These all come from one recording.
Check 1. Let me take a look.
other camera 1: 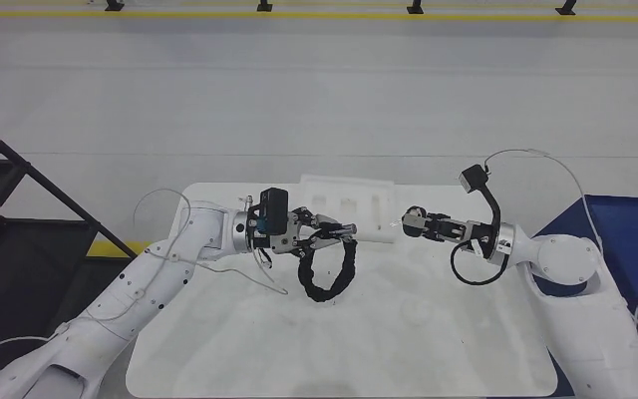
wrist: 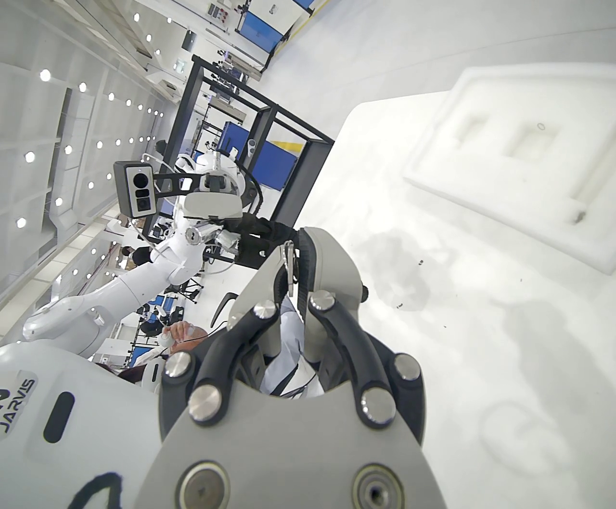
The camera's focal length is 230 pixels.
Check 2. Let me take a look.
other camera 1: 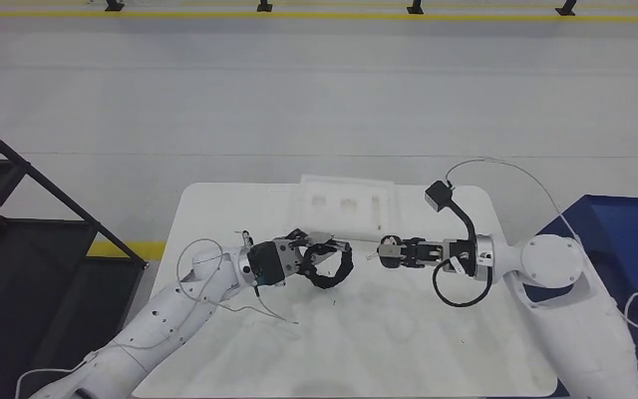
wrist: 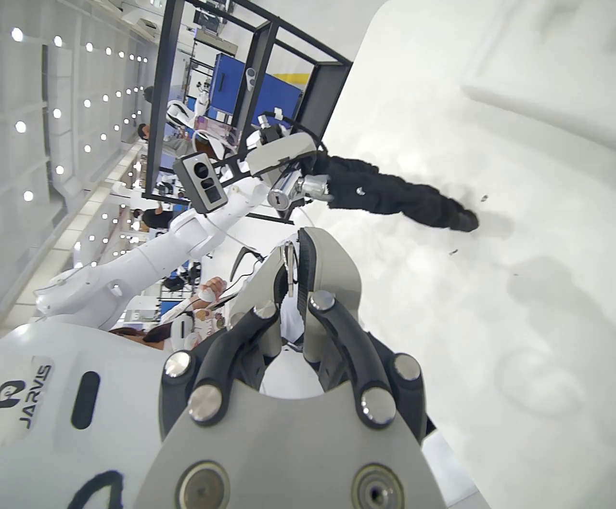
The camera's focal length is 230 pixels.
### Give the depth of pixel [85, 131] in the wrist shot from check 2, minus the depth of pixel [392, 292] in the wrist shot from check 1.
4774 millimetres

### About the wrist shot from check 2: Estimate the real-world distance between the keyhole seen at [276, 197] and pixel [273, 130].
~92 millimetres

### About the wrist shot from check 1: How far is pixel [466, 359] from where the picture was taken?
~294 millimetres

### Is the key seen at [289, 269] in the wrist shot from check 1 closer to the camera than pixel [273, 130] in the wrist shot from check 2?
yes

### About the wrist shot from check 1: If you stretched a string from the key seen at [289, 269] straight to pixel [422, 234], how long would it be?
~366 millimetres

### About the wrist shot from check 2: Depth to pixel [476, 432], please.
~276 millimetres

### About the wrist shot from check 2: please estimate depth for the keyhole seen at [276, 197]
~182 millimetres

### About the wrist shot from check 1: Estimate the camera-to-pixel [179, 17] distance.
~4367 millimetres

